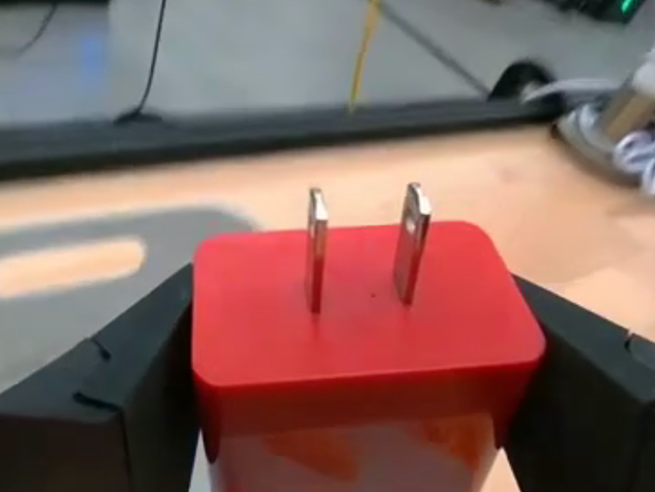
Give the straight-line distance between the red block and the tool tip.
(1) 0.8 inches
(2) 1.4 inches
(2)

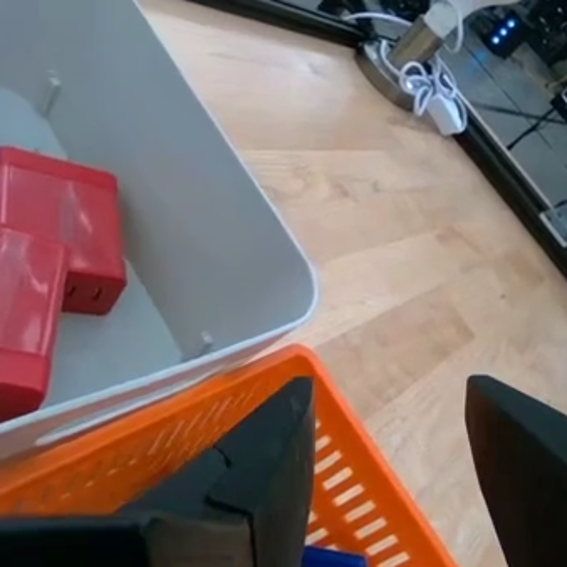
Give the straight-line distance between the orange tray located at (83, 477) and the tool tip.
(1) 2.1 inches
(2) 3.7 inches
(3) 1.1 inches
(2)

